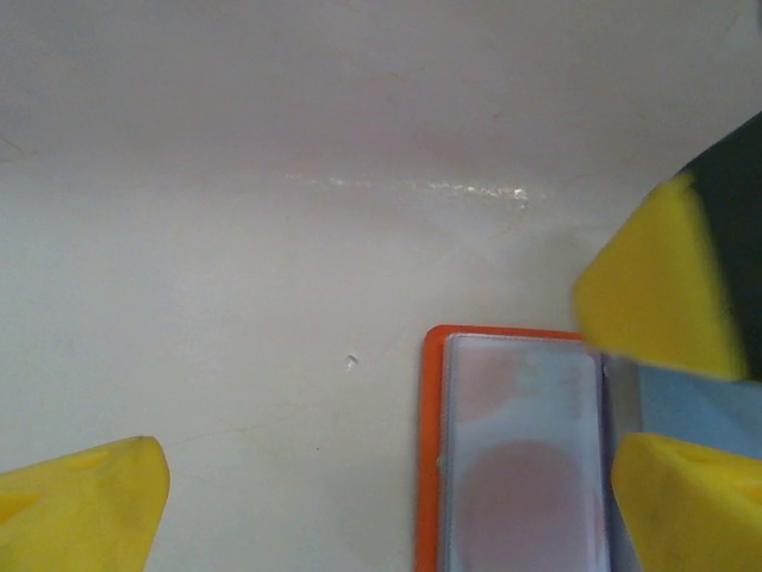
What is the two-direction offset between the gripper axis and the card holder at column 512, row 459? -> Right: 4.8cm / down: 6.5cm
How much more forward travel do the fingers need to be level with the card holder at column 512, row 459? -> Approx. 6.3cm
